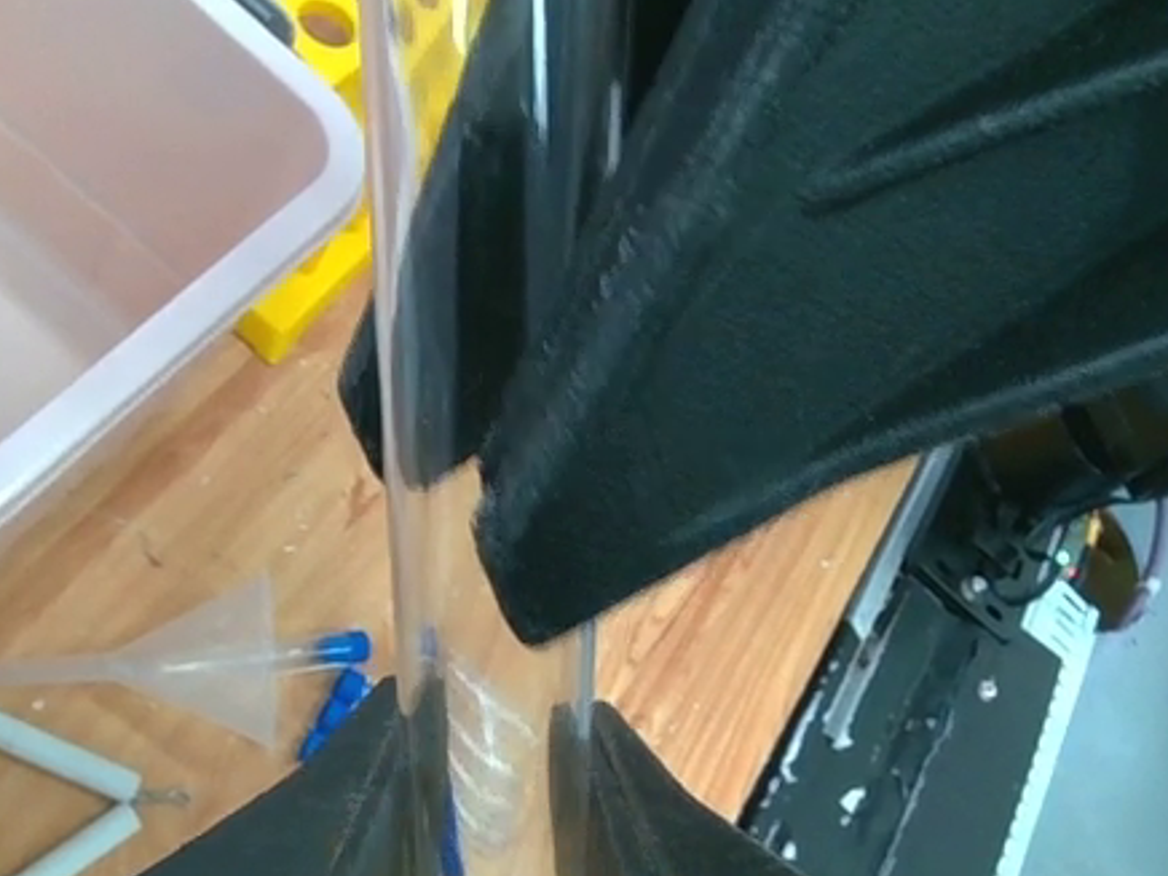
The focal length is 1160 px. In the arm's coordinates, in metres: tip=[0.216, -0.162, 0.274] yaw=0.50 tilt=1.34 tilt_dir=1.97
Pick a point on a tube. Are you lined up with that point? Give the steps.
Tube: pixel (491, 28)
Where the gripper would land, going straight down: (494, 713)
Offset right in the image ≈ -0.032 m
Offset up in the image ≈ 0.025 m
Image right, in the arm's axes = (cos(yaw), sin(yaw)) = (cos(0.50), sin(0.50)) = (0.878, 0.479)
Image up, in the arm's axes = (-sin(yaw), cos(yaw)) = (-0.479, 0.878)
Move = offset right * image right + offset up * image up = -0.032 * (0.878, 0.479) + 0.025 * (-0.479, 0.878) = (-0.040, 0.007) m
Goal = tip + move = (0.216, -0.162) + (-0.040, 0.007) = (0.176, -0.155) m
Length of the move = sqrt((-0.040)^2 + 0.007^2) = 0.041 m
Lined up (within 0.02 m)? 0.041 >= 0.02, so no
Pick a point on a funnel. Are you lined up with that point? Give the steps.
Funnel: pixel (207, 663)
Where the gripper would land, going straight down: (494, 713)
Offset right in the image ≈ -0.005 m
Offset up in the image ≈ 0.095 m
Image right, in the arm's axes = (cos(yaw), sin(yaw)) = (cos(0.50), sin(0.50)) = (0.878, 0.479)
Image up, in the arm's axes = (-sin(yaw), cos(yaw)) = (-0.479, 0.878)
Move = offset right * image right + offset up * image up = -0.005 * (0.878, 0.479) + 0.095 * (-0.479, 0.878) = (-0.050, 0.081) m
Goal = tip + move = (0.216, -0.162) + (-0.050, 0.081) = (0.166, -0.081) m
Length of the move = sqrt((-0.050)^2 + 0.081^2) = 0.095 m
Lined up (within 0.02 m)? 0.095 >= 0.02, so no
